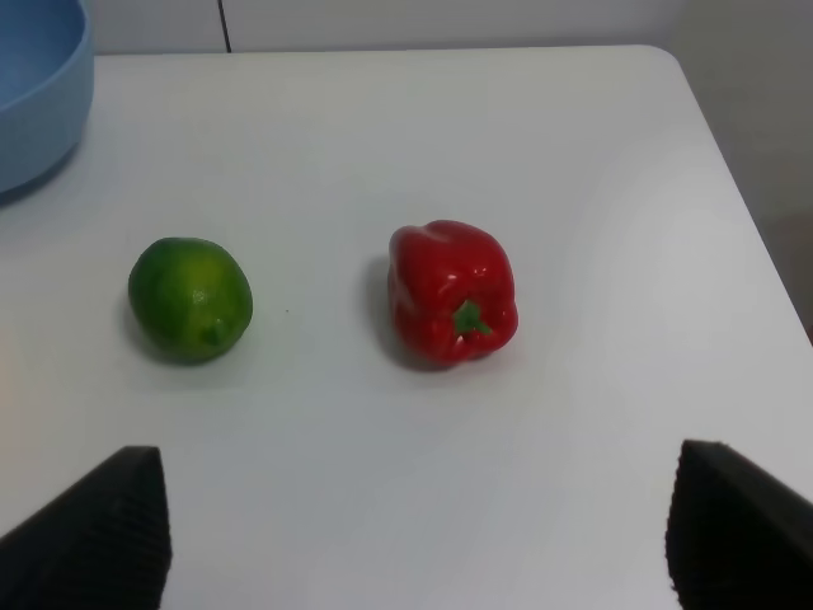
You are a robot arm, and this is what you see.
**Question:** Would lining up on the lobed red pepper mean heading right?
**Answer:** yes

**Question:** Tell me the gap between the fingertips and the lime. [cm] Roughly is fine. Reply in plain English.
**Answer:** approx 33 centimeters

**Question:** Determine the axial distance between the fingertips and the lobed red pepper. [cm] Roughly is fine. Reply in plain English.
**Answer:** About 29 centimeters, forward only.

